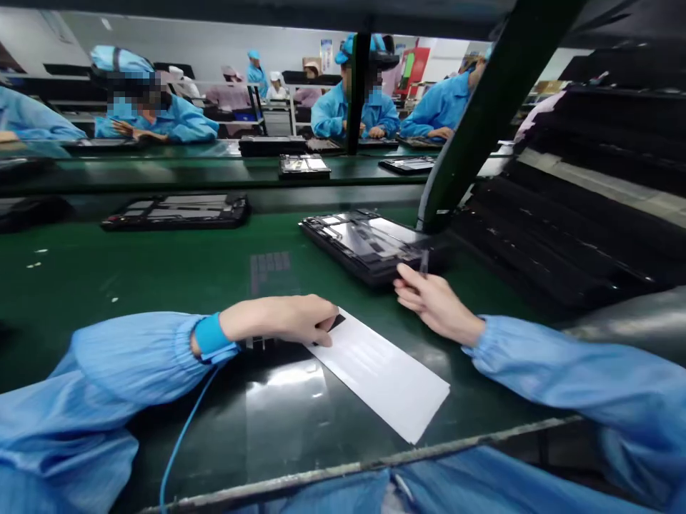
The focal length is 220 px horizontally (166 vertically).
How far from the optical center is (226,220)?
43.7 cm

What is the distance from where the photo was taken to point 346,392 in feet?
0.698

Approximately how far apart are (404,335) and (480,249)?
23.1cm

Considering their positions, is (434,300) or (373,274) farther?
(373,274)

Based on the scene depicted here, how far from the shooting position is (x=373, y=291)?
0.319 metres

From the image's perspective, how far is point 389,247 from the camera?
330mm

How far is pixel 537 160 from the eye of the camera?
28.4 cm

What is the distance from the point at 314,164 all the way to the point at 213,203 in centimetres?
40.9

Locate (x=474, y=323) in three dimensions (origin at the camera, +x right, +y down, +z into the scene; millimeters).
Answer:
(137, 92, 235)

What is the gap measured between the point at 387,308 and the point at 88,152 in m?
1.431

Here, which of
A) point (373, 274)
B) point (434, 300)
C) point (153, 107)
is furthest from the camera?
point (153, 107)

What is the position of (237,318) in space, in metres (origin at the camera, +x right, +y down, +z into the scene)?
(-0.084, 0.065, 0.174)

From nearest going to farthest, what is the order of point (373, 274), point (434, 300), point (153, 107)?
point (434, 300) → point (373, 274) → point (153, 107)

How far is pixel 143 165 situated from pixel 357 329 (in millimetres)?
1471

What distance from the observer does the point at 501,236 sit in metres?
0.337

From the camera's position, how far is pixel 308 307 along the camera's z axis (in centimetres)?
20.6

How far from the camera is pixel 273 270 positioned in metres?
0.348

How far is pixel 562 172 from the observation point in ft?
0.857

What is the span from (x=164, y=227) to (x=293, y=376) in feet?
1.333

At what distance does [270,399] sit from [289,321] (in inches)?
4.35

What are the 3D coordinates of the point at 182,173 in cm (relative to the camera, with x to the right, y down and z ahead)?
(-84.2, -58.3, 113.7)
